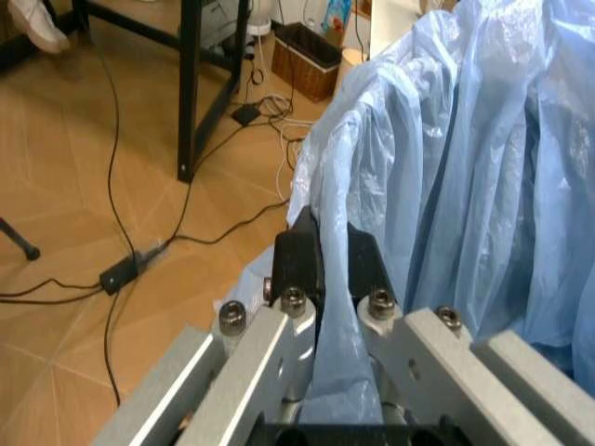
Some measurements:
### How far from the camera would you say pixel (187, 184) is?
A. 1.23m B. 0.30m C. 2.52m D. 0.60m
A. 1.23m

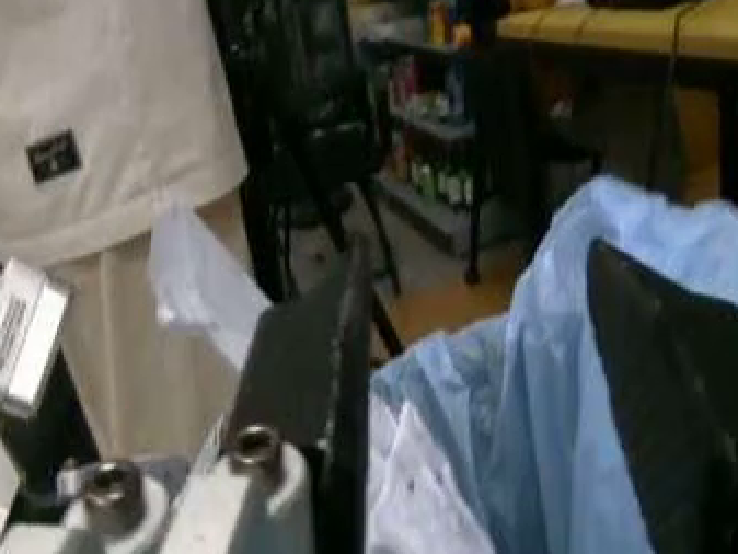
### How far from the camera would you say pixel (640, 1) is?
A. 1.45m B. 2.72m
A. 1.45m

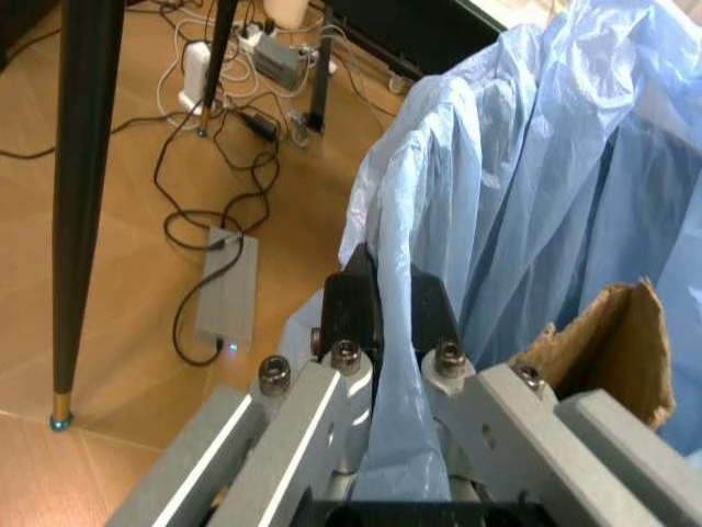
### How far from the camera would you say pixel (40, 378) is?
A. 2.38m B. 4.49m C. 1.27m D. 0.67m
D. 0.67m

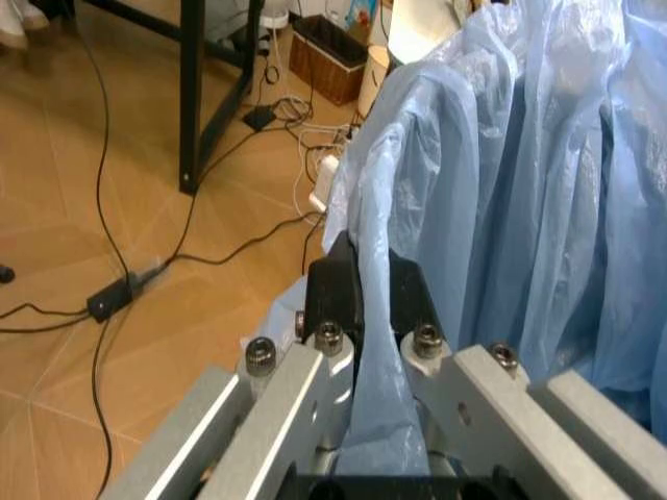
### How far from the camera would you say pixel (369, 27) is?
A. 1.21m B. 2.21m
B. 2.21m

